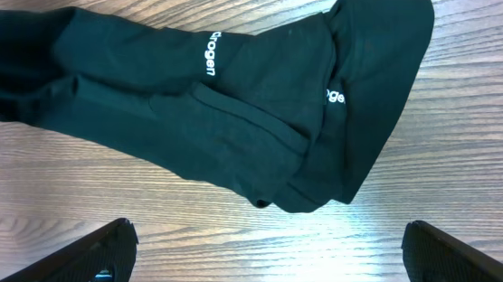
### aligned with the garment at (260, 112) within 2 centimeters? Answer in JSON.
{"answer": false}

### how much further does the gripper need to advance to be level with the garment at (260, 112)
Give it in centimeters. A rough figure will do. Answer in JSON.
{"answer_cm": 18}

